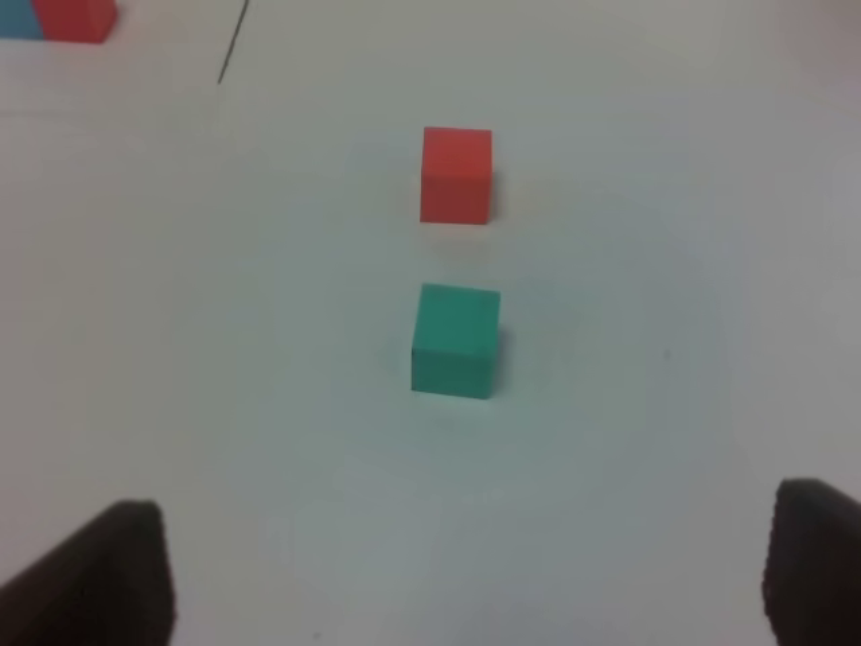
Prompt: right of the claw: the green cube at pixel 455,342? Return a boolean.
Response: true

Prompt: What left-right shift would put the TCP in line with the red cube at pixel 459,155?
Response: Close to 2.4 centimetres to the right.

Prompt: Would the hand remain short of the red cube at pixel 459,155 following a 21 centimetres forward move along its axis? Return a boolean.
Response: true

